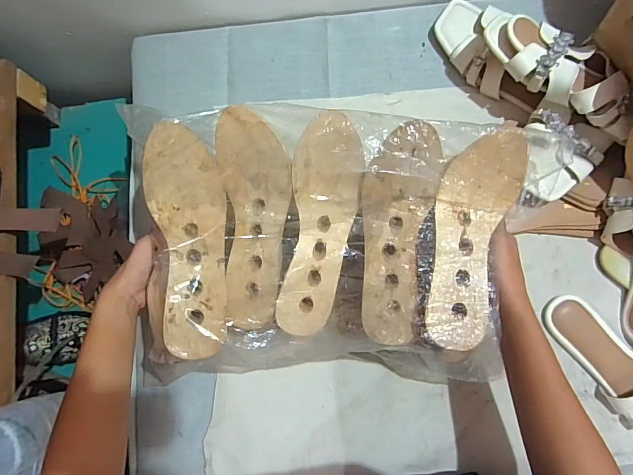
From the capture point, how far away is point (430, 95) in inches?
20.95

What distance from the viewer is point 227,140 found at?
41.5 cm

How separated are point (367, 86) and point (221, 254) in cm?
31.8

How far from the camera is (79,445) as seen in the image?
338 millimetres

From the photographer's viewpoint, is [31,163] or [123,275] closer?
[123,275]

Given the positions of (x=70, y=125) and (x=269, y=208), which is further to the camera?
(x=70, y=125)

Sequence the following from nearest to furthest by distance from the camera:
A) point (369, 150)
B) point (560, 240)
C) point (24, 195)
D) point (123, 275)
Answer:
point (369, 150)
point (123, 275)
point (560, 240)
point (24, 195)

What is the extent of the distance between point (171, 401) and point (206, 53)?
483 mm

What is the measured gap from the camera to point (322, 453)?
0.469m

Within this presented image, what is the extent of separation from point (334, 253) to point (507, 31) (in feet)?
1.099

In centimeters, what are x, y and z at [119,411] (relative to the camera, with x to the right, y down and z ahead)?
(-18.9, 16.7, 37.6)

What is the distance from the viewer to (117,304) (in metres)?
0.416

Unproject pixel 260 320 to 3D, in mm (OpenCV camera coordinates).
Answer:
(-58, 86, 401)

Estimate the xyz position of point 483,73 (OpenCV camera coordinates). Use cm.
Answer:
(22.6, -22.1, 51.1)

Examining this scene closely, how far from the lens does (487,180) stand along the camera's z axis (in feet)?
1.324

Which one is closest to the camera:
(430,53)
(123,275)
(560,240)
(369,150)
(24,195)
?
(369,150)

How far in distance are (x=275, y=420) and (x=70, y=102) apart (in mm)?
679

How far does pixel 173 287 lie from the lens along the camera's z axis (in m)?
0.382

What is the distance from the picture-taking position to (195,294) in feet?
1.272

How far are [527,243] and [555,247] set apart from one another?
0.037m

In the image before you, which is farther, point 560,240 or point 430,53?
point 430,53

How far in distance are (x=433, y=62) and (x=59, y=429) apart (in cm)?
60.6

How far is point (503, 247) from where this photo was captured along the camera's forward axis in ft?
1.324
